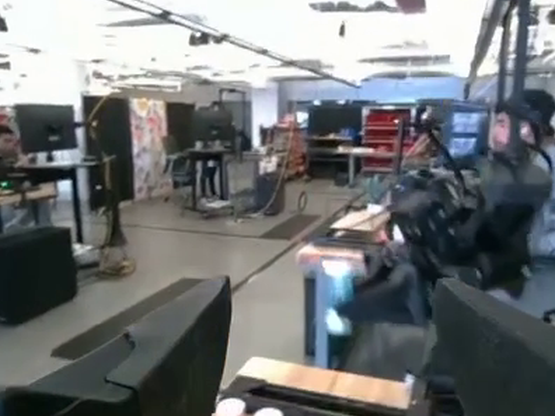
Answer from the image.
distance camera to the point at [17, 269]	3.12 m.
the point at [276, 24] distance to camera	5.90 m.
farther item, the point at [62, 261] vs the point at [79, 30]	The point at [79, 30].
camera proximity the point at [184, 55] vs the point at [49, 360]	The point at [49, 360].
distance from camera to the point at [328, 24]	5.90 m.
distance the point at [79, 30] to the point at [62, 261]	3.60 m.
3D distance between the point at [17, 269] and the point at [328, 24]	4.62 m.
